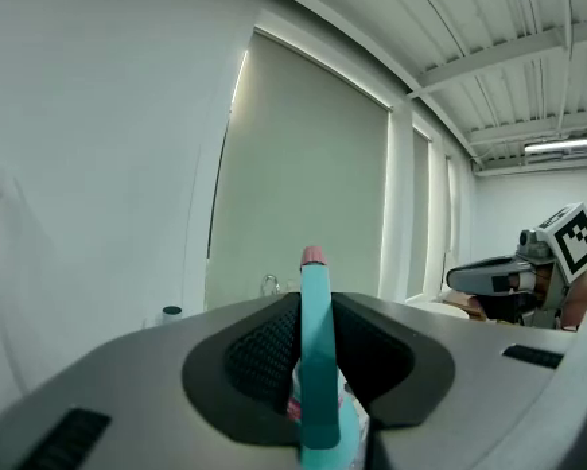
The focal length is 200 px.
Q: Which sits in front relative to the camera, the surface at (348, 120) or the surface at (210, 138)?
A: The surface at (210, 138)
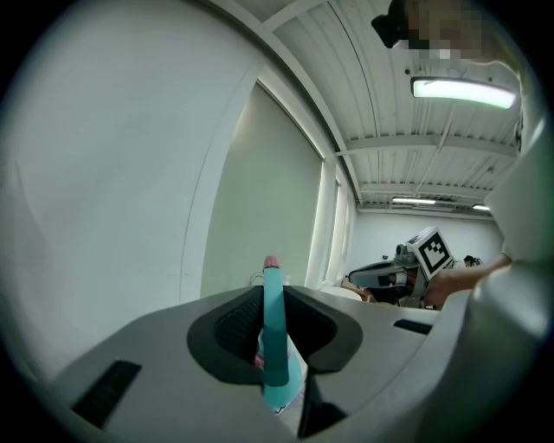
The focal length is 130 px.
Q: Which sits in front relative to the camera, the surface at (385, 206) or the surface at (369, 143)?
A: The surface at (369, 143)
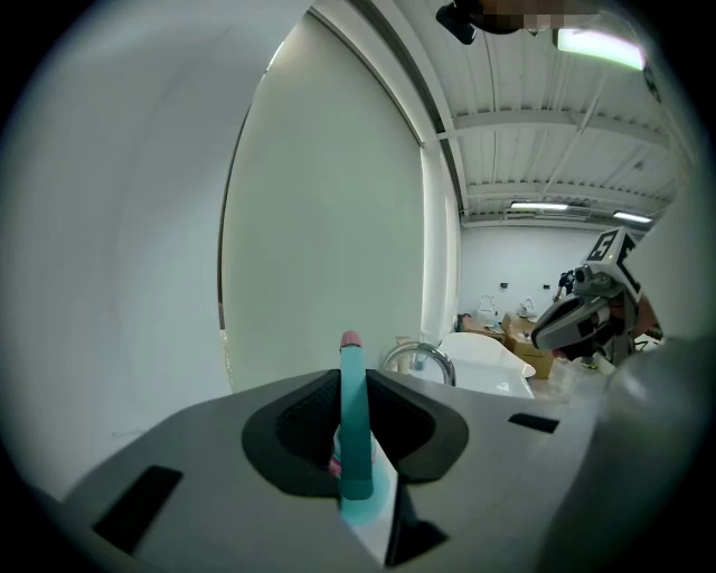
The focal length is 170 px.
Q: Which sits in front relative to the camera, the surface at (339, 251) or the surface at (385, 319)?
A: The surface at (339, 251)
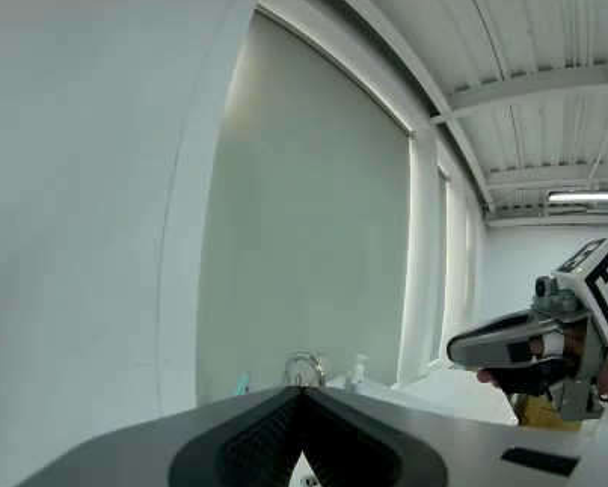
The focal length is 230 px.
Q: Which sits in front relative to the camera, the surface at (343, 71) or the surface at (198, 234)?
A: The surface at (198, 234)
